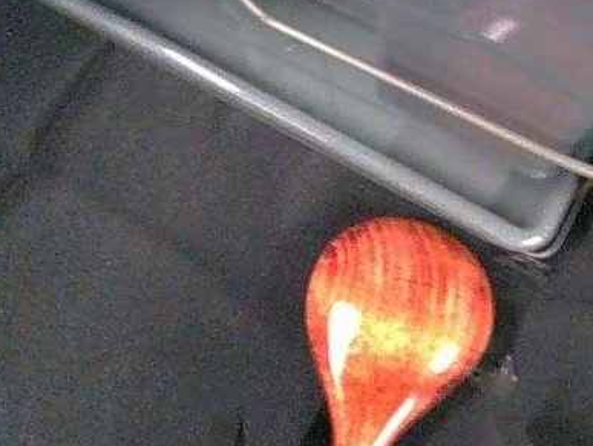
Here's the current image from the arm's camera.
Input: Please compute the straight-line distance between the surface at (212, 104) and the surface at (345, 137).
Output: distance from the surface at (212, 104) to the surface at (345, 137) is roughly 2.3 inches
Input: From the camera, how far is the surface at (449, 367)?
Output: The camera sees the surface at (449, 367) at a depth of 7.3 inches.
Input: How much is the distance from the surface at (83, 161) to the surface at (354, 386)?
Output: The vector from the surface at (83, 161) to the surface at (354, 386) has a length of 5.4 inches.
Input: If I'm looking through this camera, how far away is the surface at (212, 104)?
Output: Looking through the camera, the surface at (212, 104) is about 9.4 inches away.
Input: Estimate the camera's range to the surface at (259, 328).
Output: Relative to the camera, the surface at (259, 328) sits at a depth of 8.7 inches.
